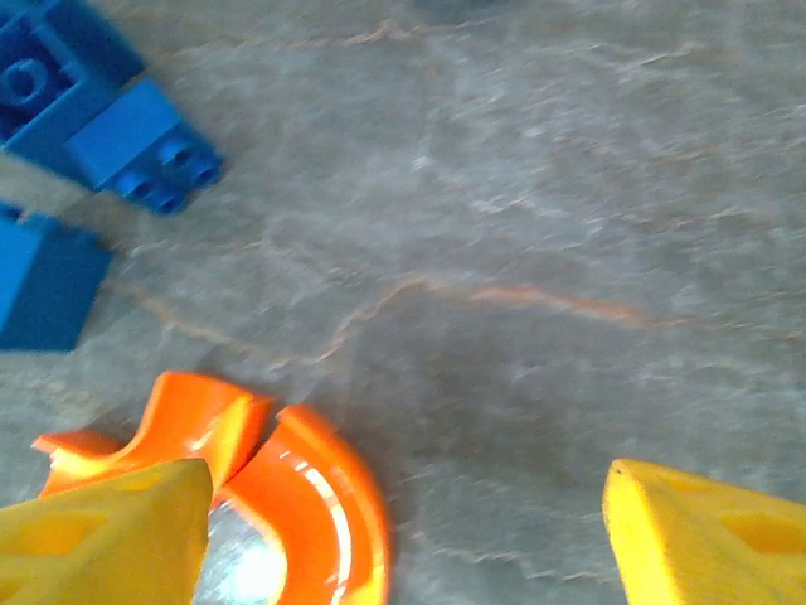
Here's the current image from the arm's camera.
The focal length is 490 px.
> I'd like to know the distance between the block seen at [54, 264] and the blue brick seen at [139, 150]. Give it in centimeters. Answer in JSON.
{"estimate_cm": 4.7}
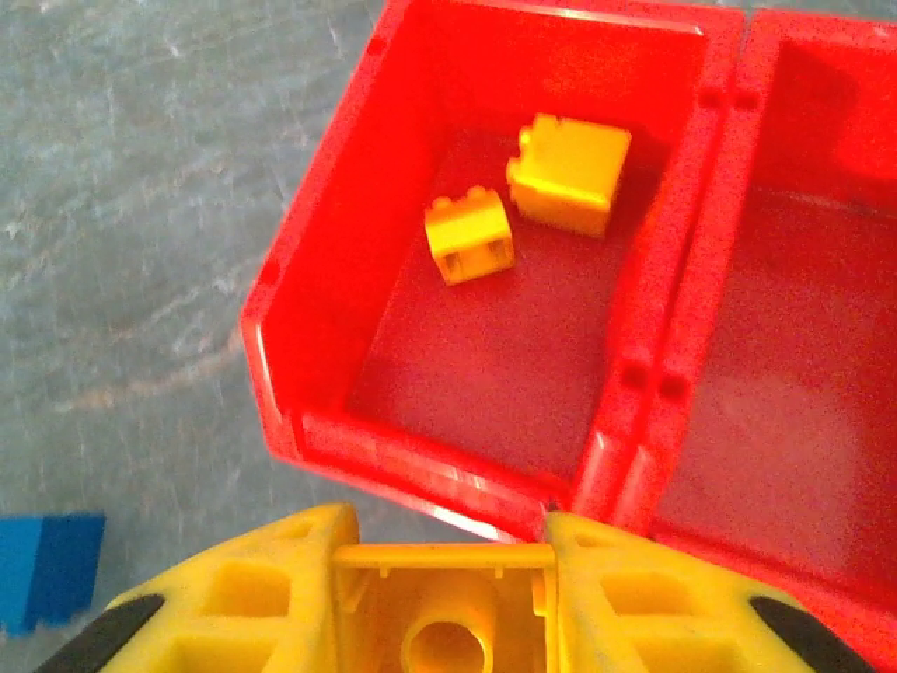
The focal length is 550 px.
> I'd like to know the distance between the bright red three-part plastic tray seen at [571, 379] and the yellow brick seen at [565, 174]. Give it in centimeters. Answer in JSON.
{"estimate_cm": 8.1}
